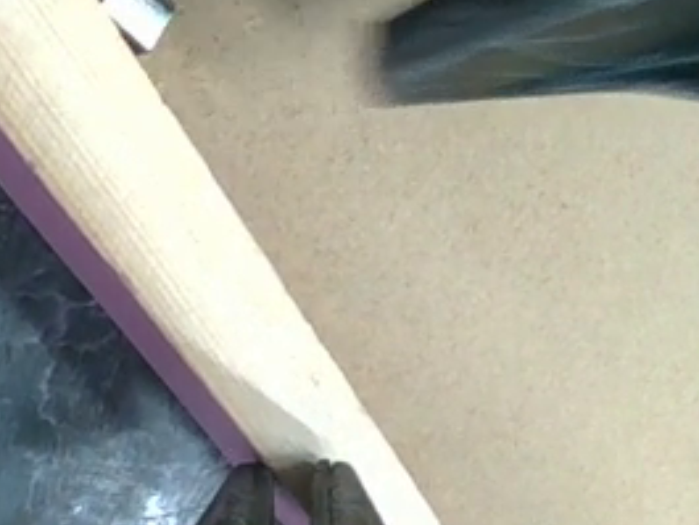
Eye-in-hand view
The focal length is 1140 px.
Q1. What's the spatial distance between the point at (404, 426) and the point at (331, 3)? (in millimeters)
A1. Approx. 65 mm.

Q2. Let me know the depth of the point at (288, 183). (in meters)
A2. Approx. 0.14 m.

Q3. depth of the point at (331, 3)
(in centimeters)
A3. Approx. 14 cm.

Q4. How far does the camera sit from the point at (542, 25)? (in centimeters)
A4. Approx. 11 cm.

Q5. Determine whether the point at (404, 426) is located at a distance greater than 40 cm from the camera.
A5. No.

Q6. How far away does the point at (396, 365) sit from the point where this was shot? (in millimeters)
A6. Approx. 166 mm.

